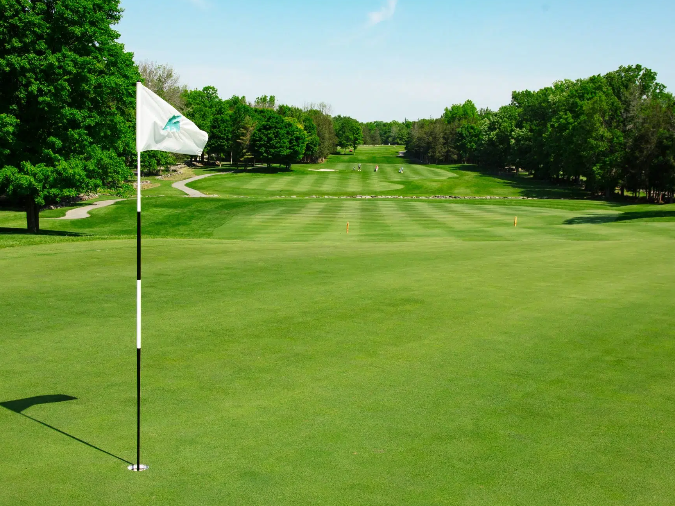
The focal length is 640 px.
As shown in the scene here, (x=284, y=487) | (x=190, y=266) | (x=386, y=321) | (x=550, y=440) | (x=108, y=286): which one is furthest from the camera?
(x=190, y=266)

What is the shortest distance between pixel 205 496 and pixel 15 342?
7.35 meters

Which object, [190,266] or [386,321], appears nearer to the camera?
[386,321]

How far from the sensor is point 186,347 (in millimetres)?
12457

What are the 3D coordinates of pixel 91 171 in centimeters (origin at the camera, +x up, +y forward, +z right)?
(444, 3520, -1340)

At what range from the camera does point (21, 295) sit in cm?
1639

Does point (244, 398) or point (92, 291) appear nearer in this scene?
point (244, 398)

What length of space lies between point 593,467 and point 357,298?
363 inches

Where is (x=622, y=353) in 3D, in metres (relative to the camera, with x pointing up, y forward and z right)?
(-2.01, 12.73, 5.71)

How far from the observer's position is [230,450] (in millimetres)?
8226

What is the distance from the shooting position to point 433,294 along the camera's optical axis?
57.5 feet

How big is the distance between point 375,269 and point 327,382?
10638 millimetres

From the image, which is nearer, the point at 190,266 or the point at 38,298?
the point at 38,298

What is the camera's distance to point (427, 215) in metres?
53.8

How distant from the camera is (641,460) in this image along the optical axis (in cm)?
821

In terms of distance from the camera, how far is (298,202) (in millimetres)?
65668

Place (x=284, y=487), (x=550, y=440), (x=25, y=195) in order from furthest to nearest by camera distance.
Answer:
(x=25, y=195)
(x=550, y=440)
(x=284, y=487)

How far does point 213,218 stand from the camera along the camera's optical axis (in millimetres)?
50203

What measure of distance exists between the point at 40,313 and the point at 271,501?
9920mm

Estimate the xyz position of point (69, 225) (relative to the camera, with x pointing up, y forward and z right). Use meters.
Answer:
(1.96, 46.12, -19.08)

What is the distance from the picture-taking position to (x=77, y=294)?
16.7 metres

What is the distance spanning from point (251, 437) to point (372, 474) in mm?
1845

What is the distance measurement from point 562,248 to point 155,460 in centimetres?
2317
